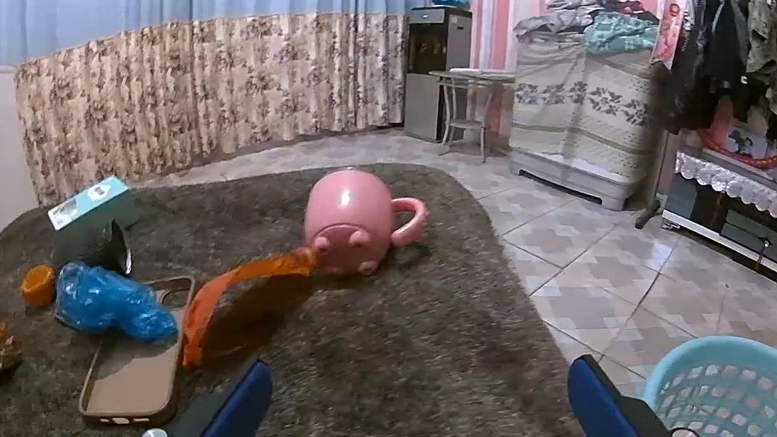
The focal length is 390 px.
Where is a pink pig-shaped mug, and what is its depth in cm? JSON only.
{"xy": [348, 214], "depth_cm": 29.4}
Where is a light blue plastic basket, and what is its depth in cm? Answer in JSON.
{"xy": [695, 380], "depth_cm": 25.4}
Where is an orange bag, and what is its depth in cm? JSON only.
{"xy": [299, 262], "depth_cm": 27.6}
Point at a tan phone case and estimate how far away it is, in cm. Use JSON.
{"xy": [132, 375], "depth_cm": 19.7}
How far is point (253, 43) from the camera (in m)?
2.06
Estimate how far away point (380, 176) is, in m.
0.48
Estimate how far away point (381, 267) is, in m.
0.32
